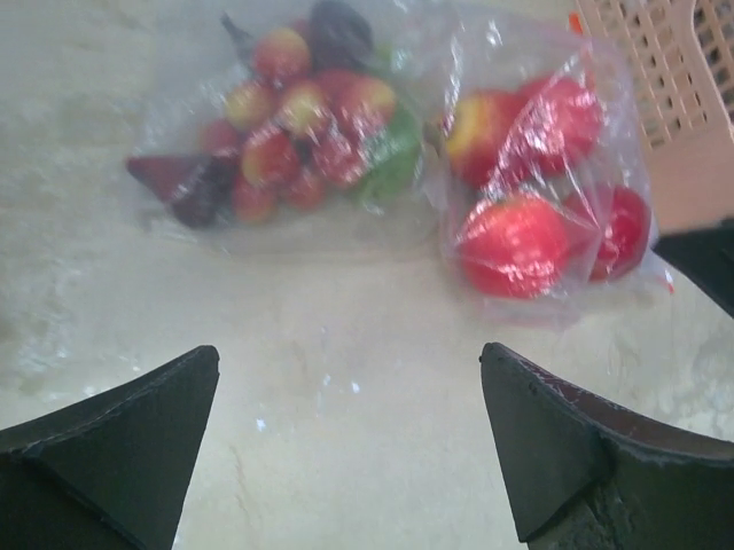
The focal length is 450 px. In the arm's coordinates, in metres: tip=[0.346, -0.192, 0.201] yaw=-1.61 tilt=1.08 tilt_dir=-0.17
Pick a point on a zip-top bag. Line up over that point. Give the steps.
Zip-top bag: at (551, 195)
Where the gripper would land: (298, 371)
Gap right in the picture ≈ 0.163 m
Gap up in the picture ≈ 0.119 m
Picture right, in the arm's axes = (cos(yaw), sin(yaw)) = (cos(-1.61), sin(-1.61)) = (-0.039, -0.999)
Picture up, in the arm's axes = (-sin(yaw), cos(yaw)) = (0.999, -0.039)
Move = gap right × picture right + gap up × picture up = 0.163 × (-0.039, -0.999) + 0.119 × (0.999, -0.039) = (0.113, -0.167) m
New position = tip + move = (0.346, -0.192) + (0.113, -0.167) = (0.459, -0.359) m
Length of the move = √(0.113² + (-0.167)²) = 0.202 m
Lined up before moving (within 0.02 m)? 0.202 ≥ 0.02, so no
